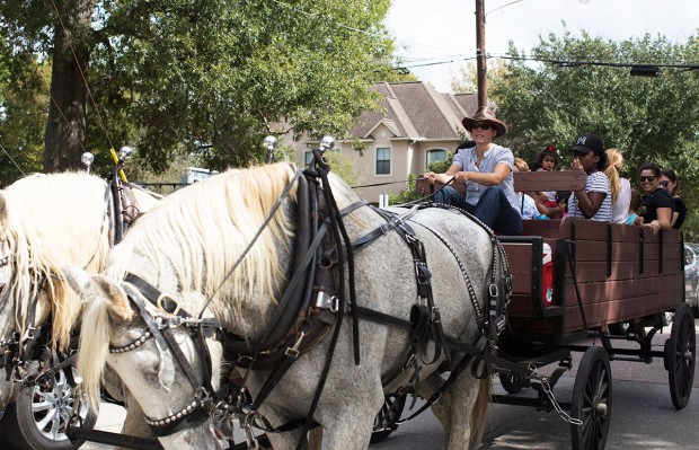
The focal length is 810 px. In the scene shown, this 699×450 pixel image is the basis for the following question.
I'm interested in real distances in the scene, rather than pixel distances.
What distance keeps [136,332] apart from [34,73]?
17471 mm

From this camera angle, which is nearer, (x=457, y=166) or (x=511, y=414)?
(x=457, y=166)

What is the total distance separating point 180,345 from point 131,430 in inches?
55.8

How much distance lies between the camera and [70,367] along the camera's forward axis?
459cm

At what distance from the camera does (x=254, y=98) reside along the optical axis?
15.6m

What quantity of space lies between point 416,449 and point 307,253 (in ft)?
11.6

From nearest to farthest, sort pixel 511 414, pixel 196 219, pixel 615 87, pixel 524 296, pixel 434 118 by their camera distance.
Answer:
pixel 196 219 < pixel 524 296 < pixel 511 414 < pixel 615 87 < pixel 434 118

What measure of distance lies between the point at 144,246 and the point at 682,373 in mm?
6221

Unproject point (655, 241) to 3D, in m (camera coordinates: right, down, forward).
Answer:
(2.80, 0.15, 7.43)

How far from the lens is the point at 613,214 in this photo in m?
7.45

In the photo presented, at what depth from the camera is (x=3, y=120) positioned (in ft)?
94.4

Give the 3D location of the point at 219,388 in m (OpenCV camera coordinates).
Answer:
(-0.50, 0.63, 3.12)

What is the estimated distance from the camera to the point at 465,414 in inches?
184

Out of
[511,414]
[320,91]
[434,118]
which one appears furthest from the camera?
[434,118]

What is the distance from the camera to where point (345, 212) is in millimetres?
3613

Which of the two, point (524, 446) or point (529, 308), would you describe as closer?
point (529, 308)

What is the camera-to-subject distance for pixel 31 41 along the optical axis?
52.7ft

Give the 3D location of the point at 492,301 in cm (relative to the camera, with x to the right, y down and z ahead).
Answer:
(81, 43, 458)

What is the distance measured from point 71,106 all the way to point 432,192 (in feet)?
38.4

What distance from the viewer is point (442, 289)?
4.16 m

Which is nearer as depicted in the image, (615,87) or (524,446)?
(524,446)

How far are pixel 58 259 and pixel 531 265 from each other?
2.84m

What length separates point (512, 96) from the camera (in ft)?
95.7
